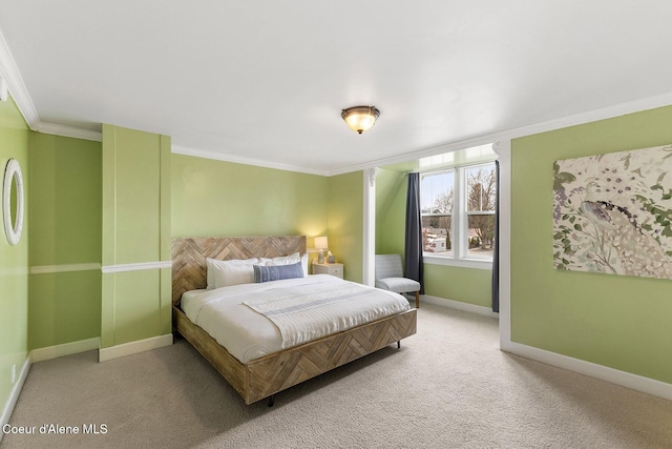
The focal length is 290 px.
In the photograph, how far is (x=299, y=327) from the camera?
246 cm

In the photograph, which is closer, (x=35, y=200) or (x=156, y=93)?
(x=156, y=93)

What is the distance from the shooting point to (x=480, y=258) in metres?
4.69

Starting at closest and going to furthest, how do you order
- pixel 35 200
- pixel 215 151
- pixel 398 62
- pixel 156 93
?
pixel 398 62, pixel 156 93, pixel 35 200, pixel 215 151

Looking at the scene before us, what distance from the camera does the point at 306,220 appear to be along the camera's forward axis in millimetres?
5215

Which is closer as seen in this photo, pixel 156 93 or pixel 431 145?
pixel 156 93

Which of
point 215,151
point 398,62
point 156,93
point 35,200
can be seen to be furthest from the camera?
point 215,151

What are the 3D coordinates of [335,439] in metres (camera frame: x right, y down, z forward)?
(0.00, 1.44, 1.93)

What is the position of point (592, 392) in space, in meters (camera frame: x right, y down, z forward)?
(2.18, 1.43, 2.45)

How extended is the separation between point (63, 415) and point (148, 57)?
8.61 feet

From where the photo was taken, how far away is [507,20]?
4.80ft

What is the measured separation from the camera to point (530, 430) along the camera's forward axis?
2.02 meters

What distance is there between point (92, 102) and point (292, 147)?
2.06 metres

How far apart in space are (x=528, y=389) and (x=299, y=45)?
3.22 m

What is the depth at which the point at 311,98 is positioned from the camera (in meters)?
2.36

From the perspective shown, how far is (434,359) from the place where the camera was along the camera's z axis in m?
3.06

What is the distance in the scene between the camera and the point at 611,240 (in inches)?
101

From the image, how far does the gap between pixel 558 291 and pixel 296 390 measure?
8.87ft

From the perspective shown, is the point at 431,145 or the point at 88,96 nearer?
the point at 88,96

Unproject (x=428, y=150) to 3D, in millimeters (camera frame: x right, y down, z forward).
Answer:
(1274, -1008, 3951)

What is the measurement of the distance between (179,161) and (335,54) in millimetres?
2971

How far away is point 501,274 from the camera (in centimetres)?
324

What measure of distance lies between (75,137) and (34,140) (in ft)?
1.07
